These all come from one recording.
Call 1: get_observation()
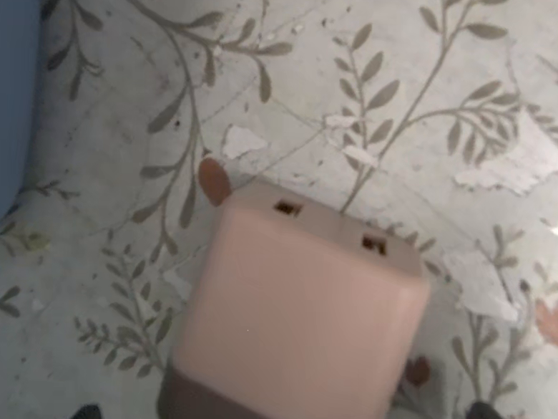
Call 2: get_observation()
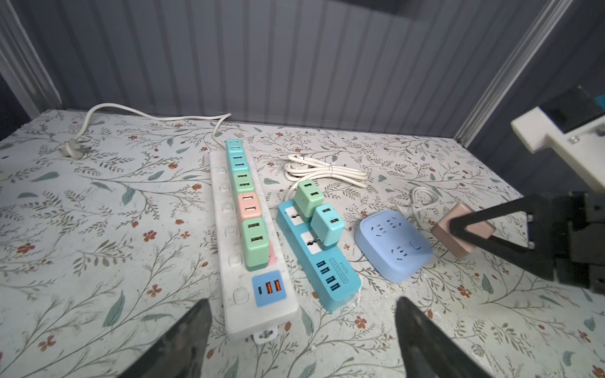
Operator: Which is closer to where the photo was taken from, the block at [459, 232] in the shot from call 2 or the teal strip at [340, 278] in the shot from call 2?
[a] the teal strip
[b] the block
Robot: [b]
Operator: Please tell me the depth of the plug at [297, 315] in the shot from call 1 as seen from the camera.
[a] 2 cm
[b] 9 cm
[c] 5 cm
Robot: [b]
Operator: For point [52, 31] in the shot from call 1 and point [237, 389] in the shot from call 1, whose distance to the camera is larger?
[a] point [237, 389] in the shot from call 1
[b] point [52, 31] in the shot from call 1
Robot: [b]
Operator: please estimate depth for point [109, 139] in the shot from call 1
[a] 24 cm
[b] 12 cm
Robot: [b]
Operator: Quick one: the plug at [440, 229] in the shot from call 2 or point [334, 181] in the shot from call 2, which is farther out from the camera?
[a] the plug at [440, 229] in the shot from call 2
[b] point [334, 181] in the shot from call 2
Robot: [b]
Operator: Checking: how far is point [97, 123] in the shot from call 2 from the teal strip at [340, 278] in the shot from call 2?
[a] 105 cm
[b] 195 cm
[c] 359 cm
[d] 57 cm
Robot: [d]
